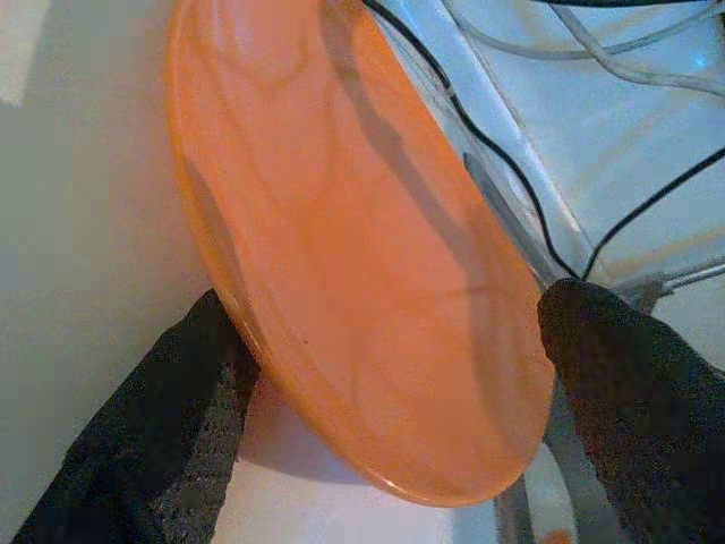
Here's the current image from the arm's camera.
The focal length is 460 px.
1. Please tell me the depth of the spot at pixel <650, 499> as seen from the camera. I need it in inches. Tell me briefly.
The camera sees the spot at pixel <650, 499> at a depth of 2.5in.
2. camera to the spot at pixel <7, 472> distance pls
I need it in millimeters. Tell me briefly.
The spot at pixel <7, 472> lies at roughly 68mm from the camera.
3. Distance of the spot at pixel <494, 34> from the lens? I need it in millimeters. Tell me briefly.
The distance from the camera to the spot at pixel <494, 34> is 380mm.
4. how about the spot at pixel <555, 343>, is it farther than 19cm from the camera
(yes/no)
No
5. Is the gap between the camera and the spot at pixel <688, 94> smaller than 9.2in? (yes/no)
No
